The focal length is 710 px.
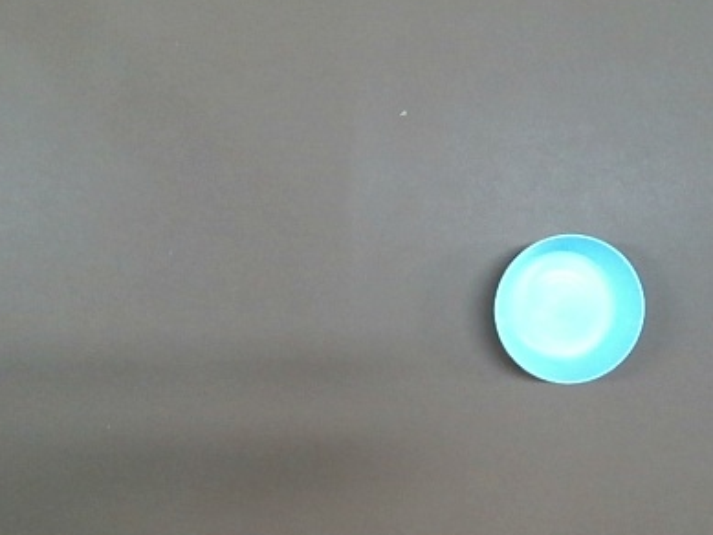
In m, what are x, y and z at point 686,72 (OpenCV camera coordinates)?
(0.276, -0.163, 0.585)

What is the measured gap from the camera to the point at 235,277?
631mm

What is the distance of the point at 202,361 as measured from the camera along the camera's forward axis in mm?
636

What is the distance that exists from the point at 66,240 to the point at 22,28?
0.18 meters

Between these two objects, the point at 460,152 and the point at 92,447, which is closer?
the point at 460,152

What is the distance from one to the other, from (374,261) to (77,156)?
274mm

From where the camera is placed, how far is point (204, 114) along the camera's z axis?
63.3 centimetres

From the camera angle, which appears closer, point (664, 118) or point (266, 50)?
point (664, 118)

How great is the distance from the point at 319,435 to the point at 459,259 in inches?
7.78

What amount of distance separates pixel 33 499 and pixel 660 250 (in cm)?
60.2

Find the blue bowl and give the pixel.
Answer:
[569,310]

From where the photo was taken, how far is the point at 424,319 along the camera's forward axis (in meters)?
0.61

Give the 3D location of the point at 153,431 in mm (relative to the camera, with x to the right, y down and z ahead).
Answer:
(-182, 148, 641)

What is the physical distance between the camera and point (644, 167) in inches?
23.23

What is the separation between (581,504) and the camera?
597mm

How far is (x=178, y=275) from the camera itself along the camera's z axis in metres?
0.64

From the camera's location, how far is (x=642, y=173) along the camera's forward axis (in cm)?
59.0
